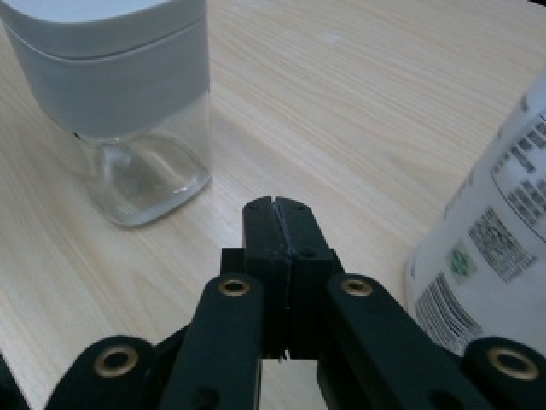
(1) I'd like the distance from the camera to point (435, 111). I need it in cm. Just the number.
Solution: 29.7
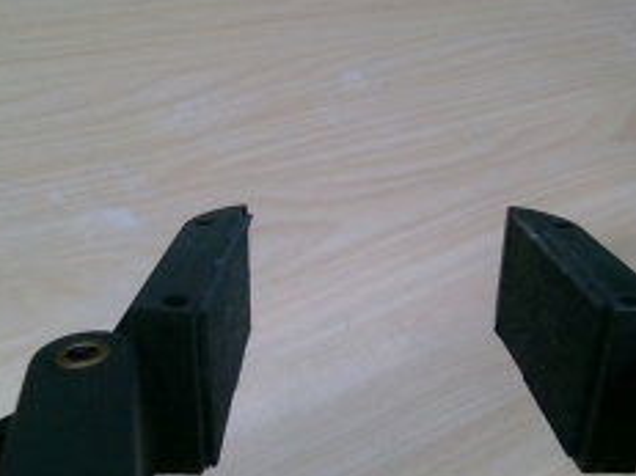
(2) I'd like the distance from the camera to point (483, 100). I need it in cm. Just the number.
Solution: 36.2
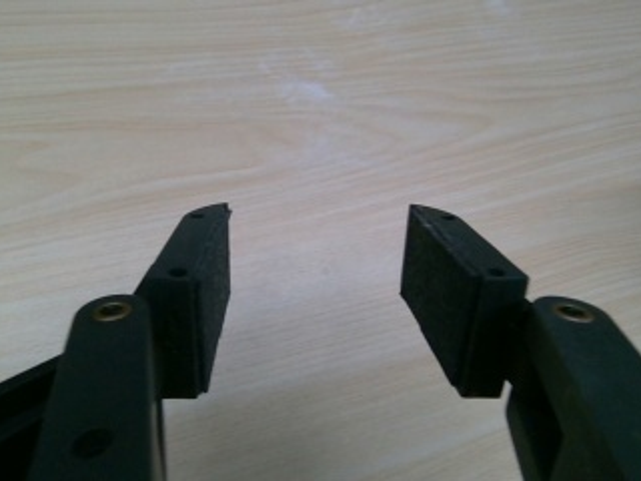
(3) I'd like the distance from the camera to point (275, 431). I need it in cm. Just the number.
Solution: 13.2
